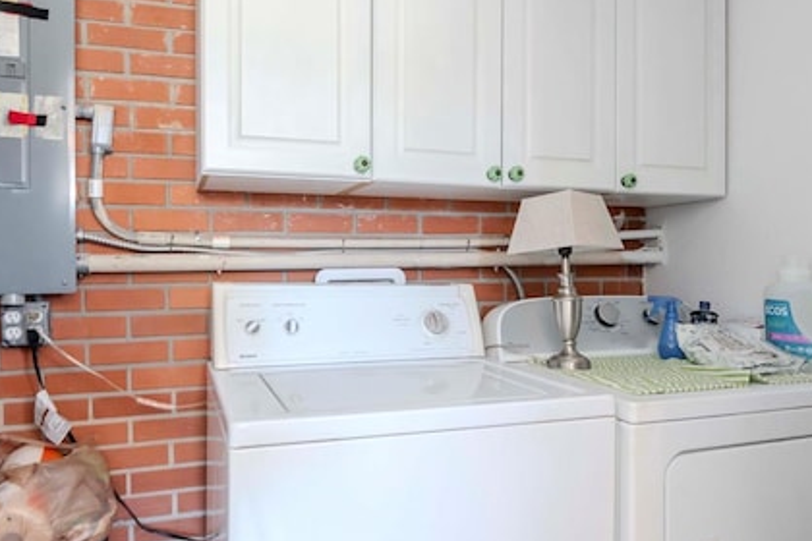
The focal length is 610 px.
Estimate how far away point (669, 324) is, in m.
1.81
